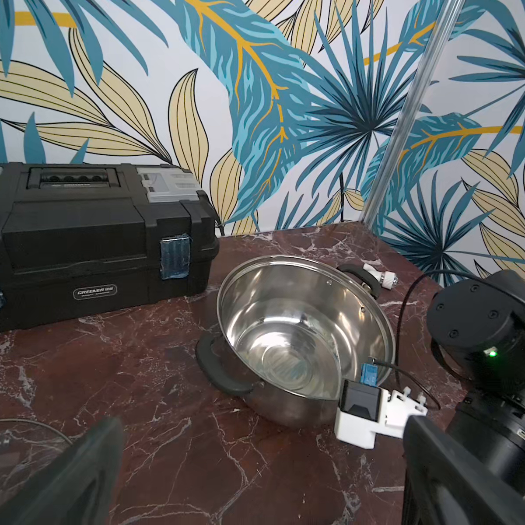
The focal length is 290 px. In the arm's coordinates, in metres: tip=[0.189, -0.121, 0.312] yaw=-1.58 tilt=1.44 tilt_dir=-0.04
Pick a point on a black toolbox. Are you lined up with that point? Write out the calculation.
Black toolbox: pixel (5, 246)
Spot straight below the gripper: below the image
Error right in the image ≈ -0.291 m
Error up in the image ≈ 0.260 m
Image right, in the arm's axes = (cos(yaw), sin(yaw)) = (cos(-1.58), sin(-1.58)) = (-0.009, -1.000)
Image up, in the arm's axes = (-sin(yaw), cos(yaw)) = (1.000, -0.009)
Move = error right · image right + error up · image up = -0.291 · (-0.009, -1.000) + 0.260 · (1.000, -0.009) = (0.263, 0.289) m
Goal = tip + move = (0.189, -0.121) + (0.263, 0.289) = (0.452, 0.168) m
Distance to move = √(0.263² + 0.289²) = 0.391 m
Lined up (within 0.02 m)? 0.391 ≥ 0.02, so no
